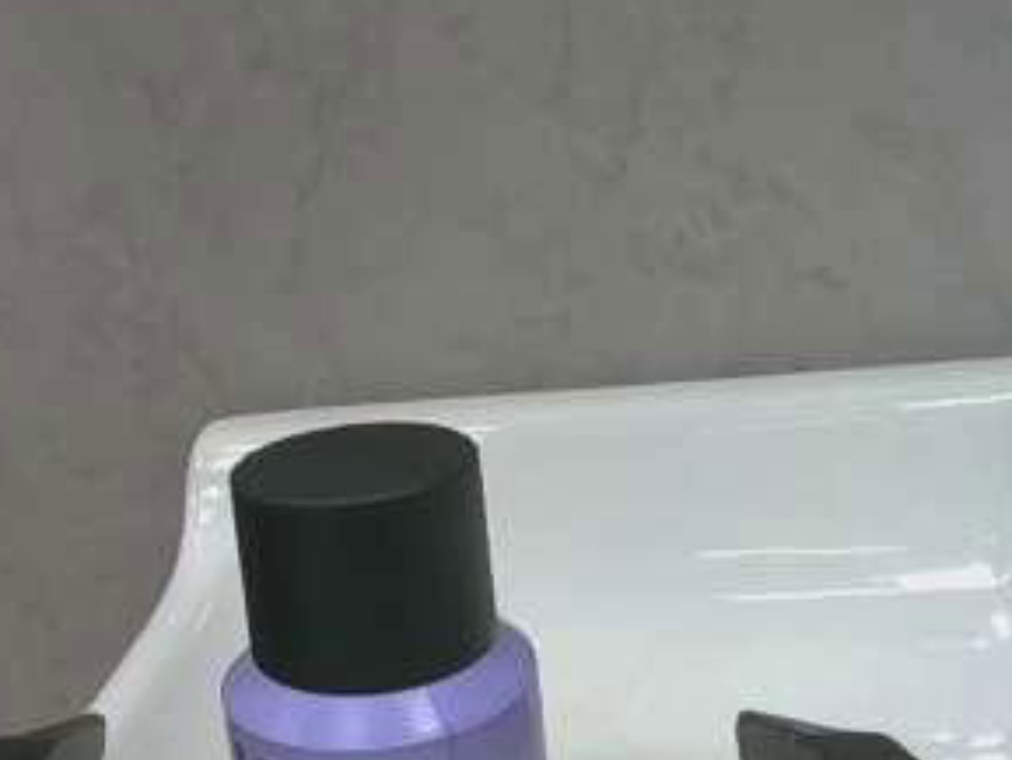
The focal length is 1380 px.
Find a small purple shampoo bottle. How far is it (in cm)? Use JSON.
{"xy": [383, 705], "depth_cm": 17.3}
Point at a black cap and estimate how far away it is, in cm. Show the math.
Position in the image: (365, 572)
Edge pixels: (243, 571), (484, 546)
Span in pixels = √((484 - 243)² + (571 - 546)²) = 242 px
Physical span ≈ 3.1 cm
Depth = focal length × physical span / span in pixels = 1380 × 3.1 / 242 = 17.7 cm
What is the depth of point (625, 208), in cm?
36.3
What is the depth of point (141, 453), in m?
0.41
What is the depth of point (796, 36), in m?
0.34
